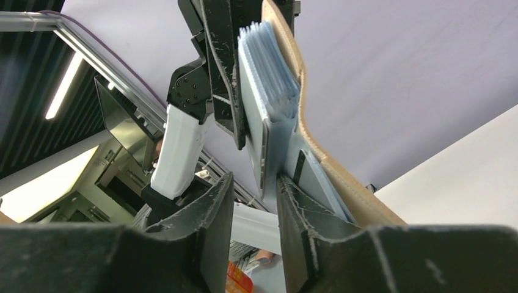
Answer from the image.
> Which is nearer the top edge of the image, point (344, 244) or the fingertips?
the fingertips
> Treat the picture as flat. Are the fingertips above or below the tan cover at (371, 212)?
above
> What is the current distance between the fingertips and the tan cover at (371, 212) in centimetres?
approx 6.9 cm
